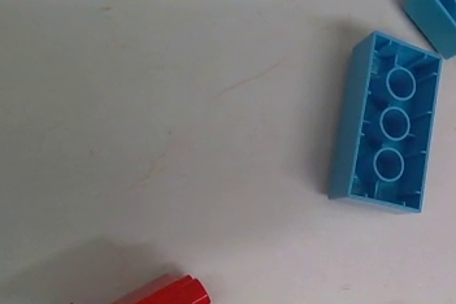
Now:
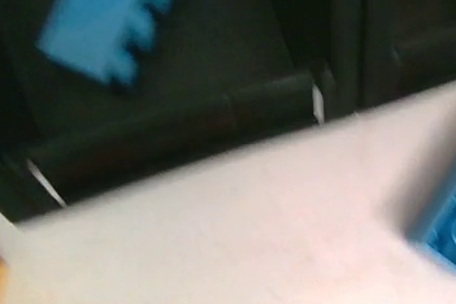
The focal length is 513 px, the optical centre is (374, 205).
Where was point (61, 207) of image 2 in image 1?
out of view
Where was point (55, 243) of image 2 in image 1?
out of view
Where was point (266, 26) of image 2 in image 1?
out of view
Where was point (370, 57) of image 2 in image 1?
out of view
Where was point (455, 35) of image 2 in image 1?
out of view
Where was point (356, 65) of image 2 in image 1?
out of view
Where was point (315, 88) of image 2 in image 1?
out of view
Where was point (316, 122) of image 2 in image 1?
out of view
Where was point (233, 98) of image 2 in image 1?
out of view
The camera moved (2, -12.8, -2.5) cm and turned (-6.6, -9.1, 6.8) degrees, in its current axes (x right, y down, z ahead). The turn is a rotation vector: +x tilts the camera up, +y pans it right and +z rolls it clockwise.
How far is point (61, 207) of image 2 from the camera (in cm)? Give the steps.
Same point in image 1: out of view, so can't triangulate
Depth by eye ≈ 16.1 cm
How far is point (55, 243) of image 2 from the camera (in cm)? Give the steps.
Same point in image 1: out of view, so can't triangulate
Depth by eye ≈ 18.8 cm
